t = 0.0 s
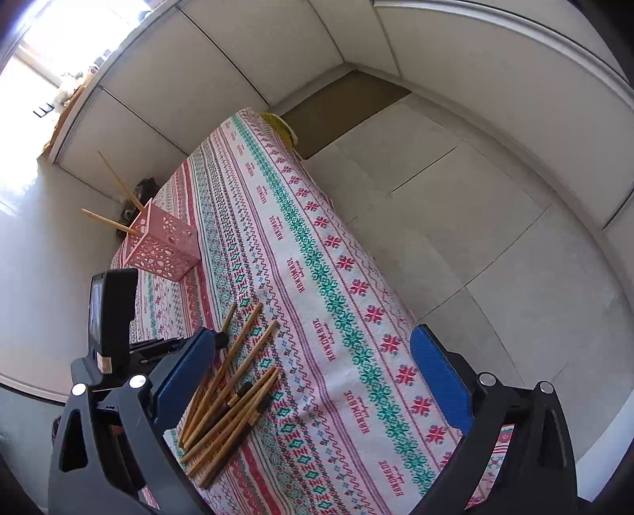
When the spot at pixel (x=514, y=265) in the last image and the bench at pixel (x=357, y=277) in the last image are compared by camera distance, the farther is the spot at pixel (x=514, y=265) in the last image.
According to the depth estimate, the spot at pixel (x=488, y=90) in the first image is 33.2 cm from the camera.
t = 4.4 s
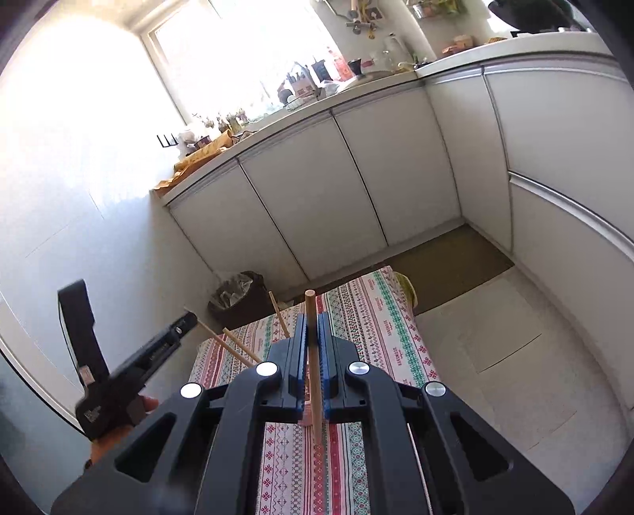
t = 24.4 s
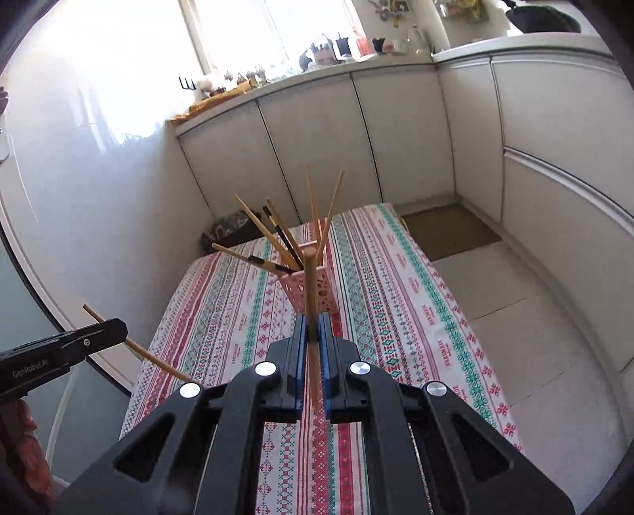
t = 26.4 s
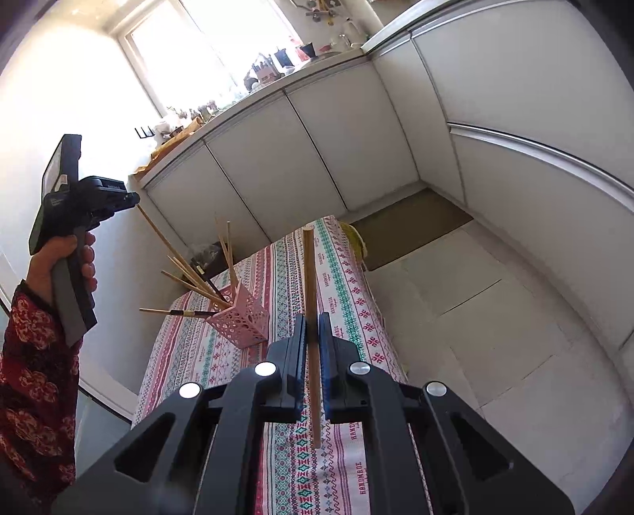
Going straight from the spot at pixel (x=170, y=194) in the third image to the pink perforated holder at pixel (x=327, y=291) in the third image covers 78.2 cm.
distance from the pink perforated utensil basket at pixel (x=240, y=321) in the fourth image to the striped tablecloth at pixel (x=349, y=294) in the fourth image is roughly 19.1 cm
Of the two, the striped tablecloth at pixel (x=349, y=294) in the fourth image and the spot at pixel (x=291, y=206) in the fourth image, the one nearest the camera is the striped tablecloth at pixel (x=349, y=294) in the fourth image.
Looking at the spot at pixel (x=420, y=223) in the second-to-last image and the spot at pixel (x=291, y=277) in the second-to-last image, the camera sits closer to the spot at pixel (x=291, y=277) in the second-to-last image.
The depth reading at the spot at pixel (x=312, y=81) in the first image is 85.7 cm.
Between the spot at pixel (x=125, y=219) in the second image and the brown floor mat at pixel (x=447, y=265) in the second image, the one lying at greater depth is the brown floor mat at pixel (x=447, y=265) in the second image.
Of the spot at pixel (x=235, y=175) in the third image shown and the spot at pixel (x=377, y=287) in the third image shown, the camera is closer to the spot at pixel (x=377, y=287) in the third image shown.
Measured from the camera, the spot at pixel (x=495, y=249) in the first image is 41.9 cm away.
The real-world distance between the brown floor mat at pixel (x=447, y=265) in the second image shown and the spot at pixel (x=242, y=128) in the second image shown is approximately 132.6 cm.
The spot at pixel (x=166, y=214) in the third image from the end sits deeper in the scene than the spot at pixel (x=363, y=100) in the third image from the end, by 18.2 cm.
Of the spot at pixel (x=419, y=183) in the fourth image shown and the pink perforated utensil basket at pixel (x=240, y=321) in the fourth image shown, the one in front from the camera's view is the pink perforated utensil basket at pixel (x=240, y=321) in the fourth image shown.
